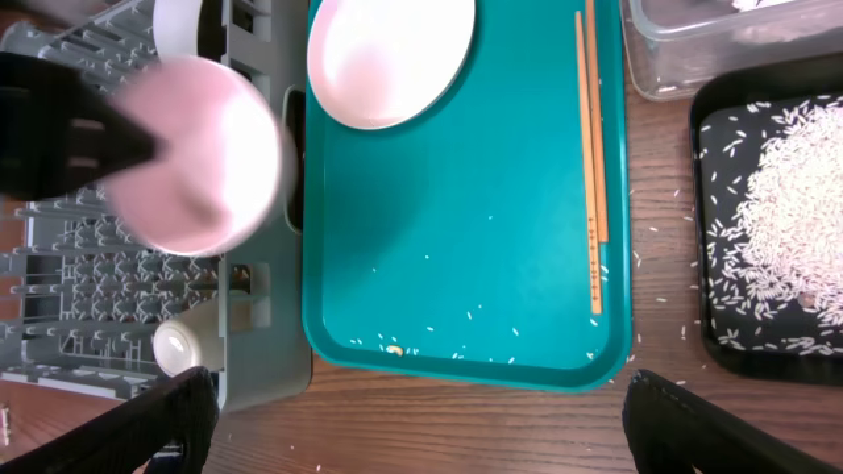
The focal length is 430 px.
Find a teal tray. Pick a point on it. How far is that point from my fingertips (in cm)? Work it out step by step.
Where the fingertips would meet: at (416, 392), depth ≈ 9.5 cm
Teal tray: at (445, 256), depth ≈ 38.3 cm
Forward = object depth - fingertip depth = 38.3 - 9.5 = 28.8 cm
Right of the fingertips ≈ 2.5 cm
Down from the fingertips ≈ -1.6 cm
Distance = √(forward² + right² + down²) = √(28.8² + 2.5² + (-1.6)²) = 29.0 cm
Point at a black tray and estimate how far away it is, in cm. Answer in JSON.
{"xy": [783, 83], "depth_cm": 26.7}
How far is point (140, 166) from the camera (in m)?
0.275
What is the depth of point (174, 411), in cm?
8.0
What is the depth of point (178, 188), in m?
0.302
